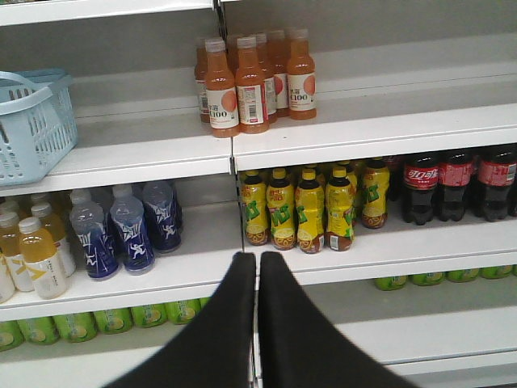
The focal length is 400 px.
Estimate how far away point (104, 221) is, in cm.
90.5
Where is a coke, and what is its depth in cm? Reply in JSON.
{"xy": [421, 166], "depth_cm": 95.4}
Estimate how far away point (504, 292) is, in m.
1.13
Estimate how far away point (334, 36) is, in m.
1.02
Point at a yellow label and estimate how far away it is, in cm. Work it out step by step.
Location: (340, 197)
Edges: (327, 211), (351, 211)
Apparent span = 351 − 327 = 24 px
True span ≈ 5.4 cm
Depth = focal length × true span / apparent span = 400 × 5.4 / 24 = 90.0 cm
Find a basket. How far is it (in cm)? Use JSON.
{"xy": [38, 129], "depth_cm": 72.4}
